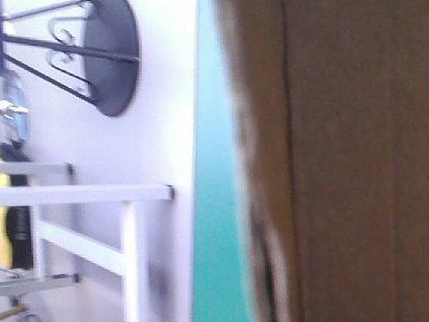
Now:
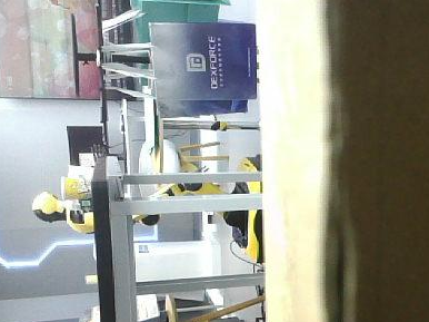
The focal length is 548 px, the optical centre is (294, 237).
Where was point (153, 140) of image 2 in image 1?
out of view
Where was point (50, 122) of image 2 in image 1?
out of view
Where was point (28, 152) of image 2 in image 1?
out of view
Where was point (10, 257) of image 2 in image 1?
out of view
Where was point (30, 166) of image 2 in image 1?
out of view
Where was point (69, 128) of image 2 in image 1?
out of view
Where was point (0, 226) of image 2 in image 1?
out of view
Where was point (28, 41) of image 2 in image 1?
out of view
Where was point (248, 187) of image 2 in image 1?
out of view
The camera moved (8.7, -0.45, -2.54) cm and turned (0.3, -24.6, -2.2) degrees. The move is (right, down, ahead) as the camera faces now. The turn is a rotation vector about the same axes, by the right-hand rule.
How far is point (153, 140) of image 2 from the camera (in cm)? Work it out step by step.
Same point in image 1: out of view, so can't triangulate
Estimated depth: about 464.7 cm
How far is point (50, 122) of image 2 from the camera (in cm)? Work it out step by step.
Same point in image 1: out of view, so can't triangulate
Estimated depth: about 533.4 cm
